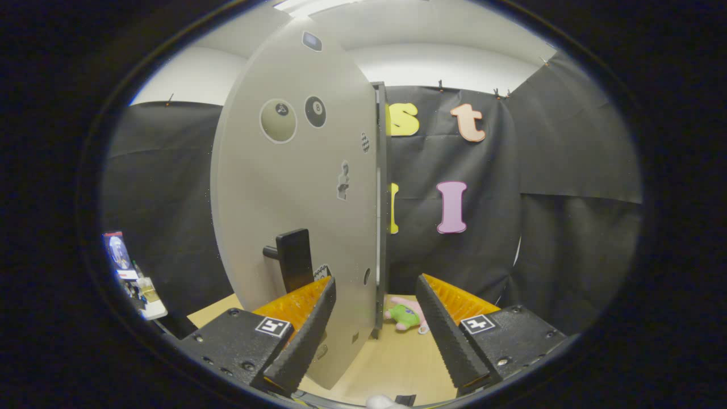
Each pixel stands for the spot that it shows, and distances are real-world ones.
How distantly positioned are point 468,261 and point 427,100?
1094 millimetres

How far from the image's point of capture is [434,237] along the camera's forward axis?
0.938 meters

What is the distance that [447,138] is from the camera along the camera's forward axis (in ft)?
2.853

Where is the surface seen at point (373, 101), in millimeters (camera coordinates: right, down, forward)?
(9, -303, 374)

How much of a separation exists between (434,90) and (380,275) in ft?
3.836

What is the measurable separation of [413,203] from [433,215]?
5.07 inches

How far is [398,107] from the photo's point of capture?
0.906 m

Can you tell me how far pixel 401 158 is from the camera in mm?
938

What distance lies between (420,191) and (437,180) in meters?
0.112

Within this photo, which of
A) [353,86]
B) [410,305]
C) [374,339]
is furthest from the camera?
[410,305]

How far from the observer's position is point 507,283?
2.697ft

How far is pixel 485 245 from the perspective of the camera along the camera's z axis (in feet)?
2.877

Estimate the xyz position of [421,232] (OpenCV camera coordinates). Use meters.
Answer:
(0.270, 0.126, 0.950)

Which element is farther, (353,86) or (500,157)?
(500,157)

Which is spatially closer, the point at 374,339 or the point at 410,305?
the point at 374,339

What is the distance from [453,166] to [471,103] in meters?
0.505

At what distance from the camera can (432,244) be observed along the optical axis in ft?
3.096

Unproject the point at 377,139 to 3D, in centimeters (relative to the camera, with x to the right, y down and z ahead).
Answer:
(1.9, -19.3, 40.2)

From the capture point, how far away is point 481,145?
0.825m

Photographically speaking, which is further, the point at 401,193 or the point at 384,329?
the point at 401,193

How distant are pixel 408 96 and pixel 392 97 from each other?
9.7cm

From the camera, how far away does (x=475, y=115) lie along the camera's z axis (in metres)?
0.808

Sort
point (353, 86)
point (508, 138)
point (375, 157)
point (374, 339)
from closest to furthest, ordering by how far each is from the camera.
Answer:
point (353, 86) < point (375, 157) < point (374, 339) < point (508, 138)
